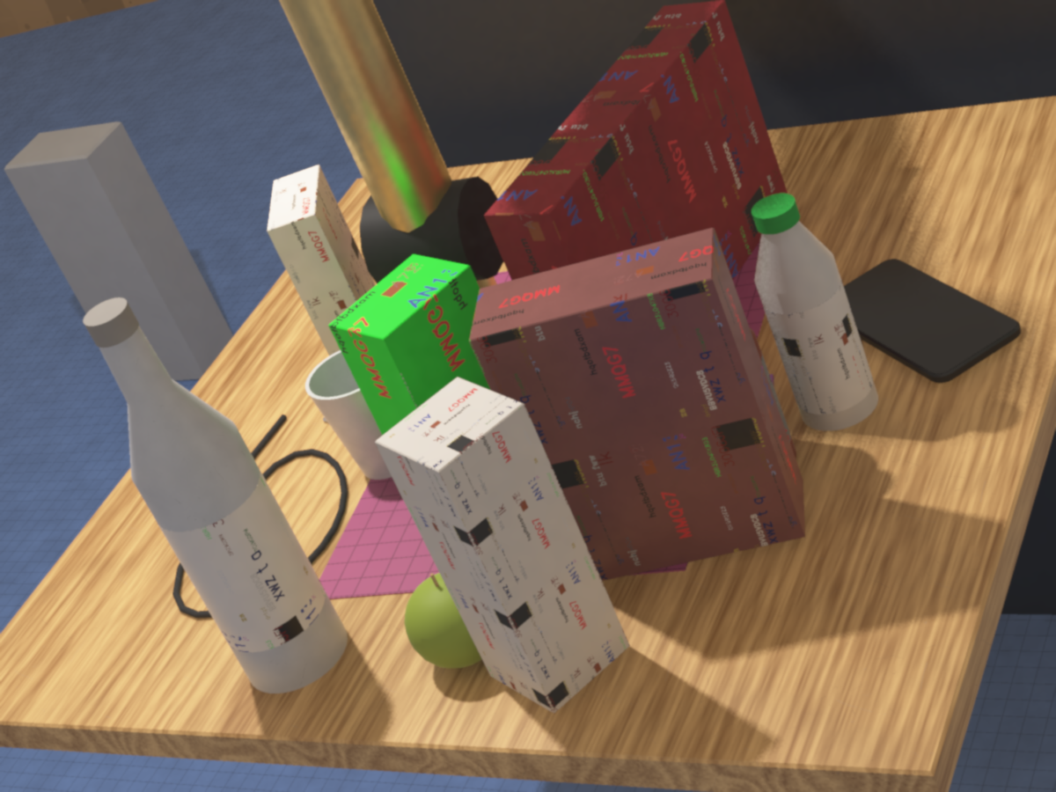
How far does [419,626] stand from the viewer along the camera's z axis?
129.8cm

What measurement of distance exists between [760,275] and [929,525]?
204 mm

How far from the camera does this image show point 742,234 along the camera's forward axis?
1.609m

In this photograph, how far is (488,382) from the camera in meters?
1.260

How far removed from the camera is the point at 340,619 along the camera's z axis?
140.2 centimetres

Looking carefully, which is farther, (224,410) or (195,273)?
(195,273)

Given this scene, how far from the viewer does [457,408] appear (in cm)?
120.1

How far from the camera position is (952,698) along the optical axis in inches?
45.25

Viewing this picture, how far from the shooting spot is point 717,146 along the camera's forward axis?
5.159 ft

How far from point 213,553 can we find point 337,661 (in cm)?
13.3

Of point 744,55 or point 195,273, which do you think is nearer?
point 744,55

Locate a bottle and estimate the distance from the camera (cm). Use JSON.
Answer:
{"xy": [810, 319], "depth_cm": 134.3}

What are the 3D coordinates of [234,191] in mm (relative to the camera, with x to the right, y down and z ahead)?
(-570, -398, 3863)

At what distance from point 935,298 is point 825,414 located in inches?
5.84

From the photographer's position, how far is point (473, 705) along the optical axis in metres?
1.293

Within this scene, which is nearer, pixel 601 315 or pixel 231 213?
pixel 601 315

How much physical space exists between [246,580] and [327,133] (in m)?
2.698

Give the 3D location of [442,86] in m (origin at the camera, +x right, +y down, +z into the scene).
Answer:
(-0.087, -0.314, 2.020)
